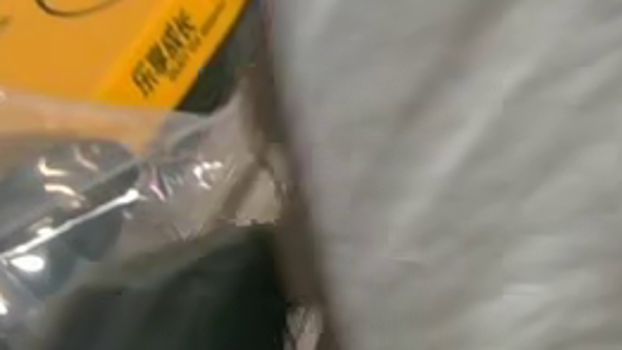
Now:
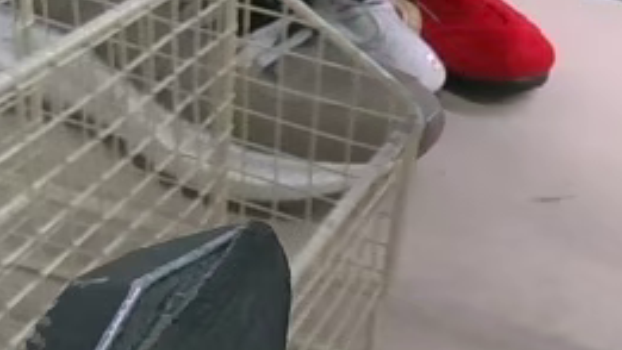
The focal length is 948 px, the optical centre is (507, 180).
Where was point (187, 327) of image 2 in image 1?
on the gripper
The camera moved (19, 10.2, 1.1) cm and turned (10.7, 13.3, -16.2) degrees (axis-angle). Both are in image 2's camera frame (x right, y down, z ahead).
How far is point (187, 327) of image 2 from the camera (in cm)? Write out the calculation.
Same point in image 1: it moves with the camera, so can't triangulate
Estimated depth ≈ 7.2 cm
